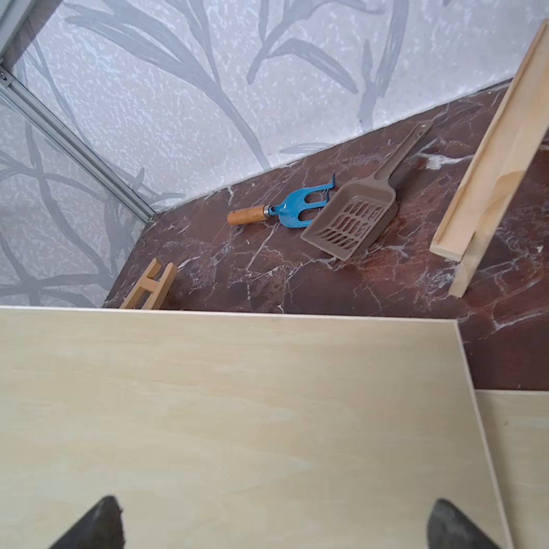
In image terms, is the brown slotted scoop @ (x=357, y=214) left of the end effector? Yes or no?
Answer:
No.
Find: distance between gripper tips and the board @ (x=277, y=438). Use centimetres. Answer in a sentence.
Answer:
From the fingertips, the distance to the board @ (x=277, y=438) comes to 15.1 centimetres.
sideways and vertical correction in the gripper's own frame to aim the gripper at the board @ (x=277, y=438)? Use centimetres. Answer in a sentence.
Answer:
The sideways and vertical offset from the gripper's axis to the board @ (x=277, y=438) is 0.3 centimetres to the right and 9.4 centimetres down.
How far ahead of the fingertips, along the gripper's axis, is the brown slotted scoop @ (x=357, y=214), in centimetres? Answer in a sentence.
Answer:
The forward distance from the fingertips along the gripper's axis to the brown slotted scoop @ (x=357, y=214) is 38.3 centimetres.
